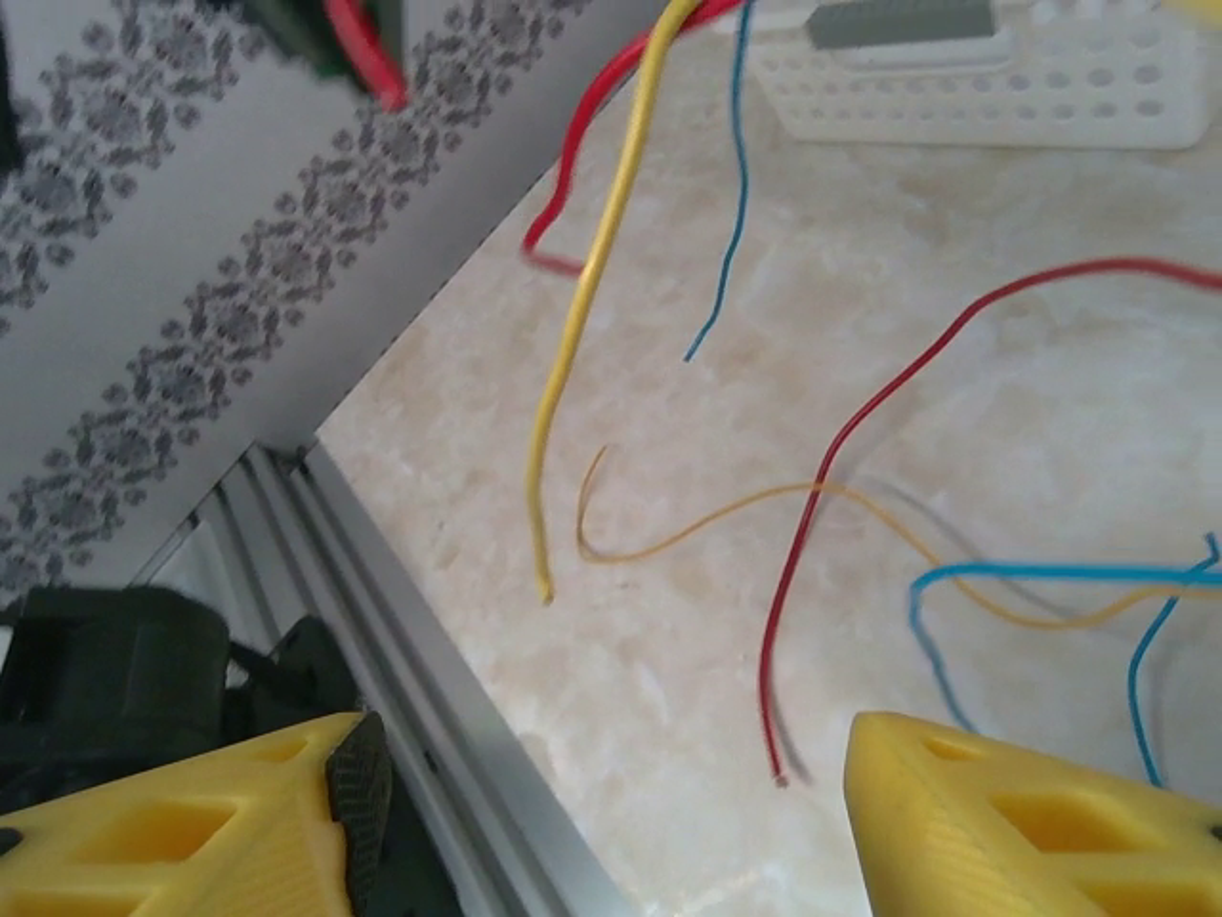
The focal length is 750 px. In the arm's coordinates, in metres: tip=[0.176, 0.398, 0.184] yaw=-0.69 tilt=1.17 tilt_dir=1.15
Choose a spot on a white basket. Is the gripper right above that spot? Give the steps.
White basket: at (1110, 75)
Spot straight below the gripper: (942, 900)
Error right in the picture ≈ 0.134 m
Error up in the picture ≈ 0.246 m
Picture right, in the arm's axes = (cos(yaw), sin(yaw)) = (cos(-0.69), sin(-0.69)) = (0.771, -0.637)
Picture up, in the arm's axes = (-sin(yaw), cos(yaw)) = (0.637, 0.771)
Move = error right * picture right + error up * picture up = 0.134 * (0.771, -0.637) + 0.246 * (0.637, 0.771) = (0.260, 0.104) m
Target = tip + move = (0.176, 0.398) + (0.260, 0.104) = (0.436, 0.502) m
Length of the move = sqrt(0.260^2 + 0.104^2) = 0.280 m
Lined up (within 0.02 m)? 0.280 >= 0.02, so no
